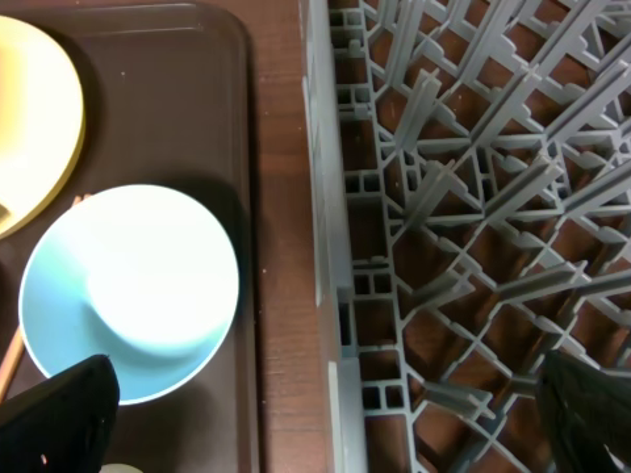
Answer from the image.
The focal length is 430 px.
(1) How far left or right of the fingertips is the grey dishwasher rack at (533, 171)? Round it. Use a full sentence.
Solution: The arm's lateral step to align the jaws with the grey dishwasher rack at (533, 171) is 11 cm right.
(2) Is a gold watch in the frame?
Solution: No.
